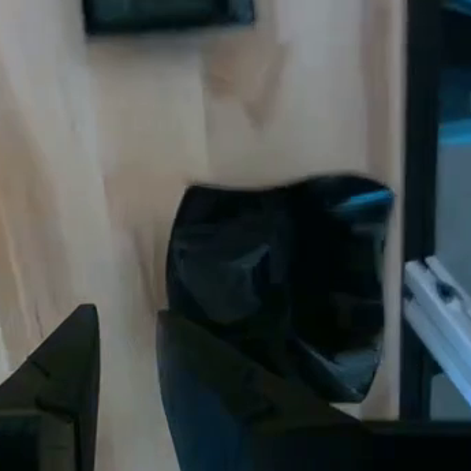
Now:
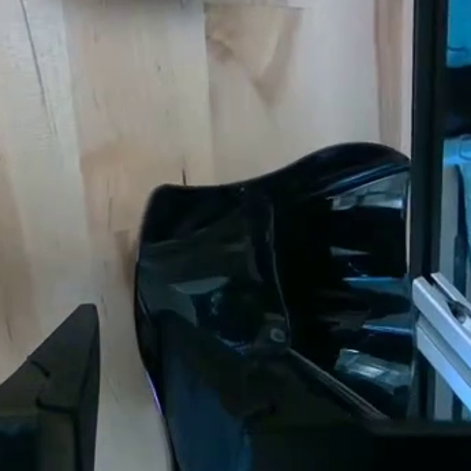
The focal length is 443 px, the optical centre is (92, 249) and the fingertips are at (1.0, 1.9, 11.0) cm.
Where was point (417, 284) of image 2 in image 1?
[409, 268]
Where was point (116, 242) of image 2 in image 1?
[131, 234]
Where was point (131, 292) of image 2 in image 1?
[150, 270]
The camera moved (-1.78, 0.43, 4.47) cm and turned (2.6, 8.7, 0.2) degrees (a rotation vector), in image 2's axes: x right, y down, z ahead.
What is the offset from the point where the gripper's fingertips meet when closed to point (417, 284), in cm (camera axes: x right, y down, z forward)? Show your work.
Same point in image 1: (409, 268)
Lens distortion: small
With the camera's turn undone = (409, 268) rotated by (-2.6, -8.7, -0.2) degrees = (317, 285)
Disparity in x = 317 - 417 = -100 px
Pixels from centre = 317 - 92 = 225 px
Depth = (focal length * move right - pixels from centre * move ahead) / disparity = (443 * (-1.78) - 225 * 4.47) / (-100) = (-788.54 - 1005.75) / (-100) = -1794.29 / (-100) = 17.9 cm
Right of the camera: about 13.3 cm
Down from the camera: about 1.4 cm
Offset = (right, down, depth) - fingertips = (13.3, 1.4, 17.9) - (1.0, 1.9, 11.0) = (12.3, -0.5, 6.9) cm
If I closed now, would that point be between the fingertips? no
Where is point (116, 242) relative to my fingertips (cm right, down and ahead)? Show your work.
Same point in image 1: (131, 234)
Lens distortion: small
With the camera's turn undone = (131, 234) rotated by (-2.6, -8.7, -0.2) degrees = (64, 254)
Disparity in x = 64 - 116 = -52 px
Pixels from centre = 64 - 92 = -28 px
Depth = (focal length * move right - pixels from centre * move ahead) / disparity = (443 * (-1.78) - (-28) * 4.47) / (-52) = (-788.54 - (-125.16)) / (-52) = -663.38 / (-52) = 12.8 cm
Right of the camera = (x - centre x) * depth / focal length = (116 - 92) * 12.8 / 443 = 0.7 cm
Down from the camera = (y - centre y) * depth / focal length = (242 - 249) * 12.8 / 443 = -0.2 cm
Offset = (right, down, depth) - fingertips = (0.7, -0.2, 12.8) - (1.0, 1.9, 11.0) = (-0.3, -2.1, 1.8) cm
If I closed now, would that point be between the fingertips? no
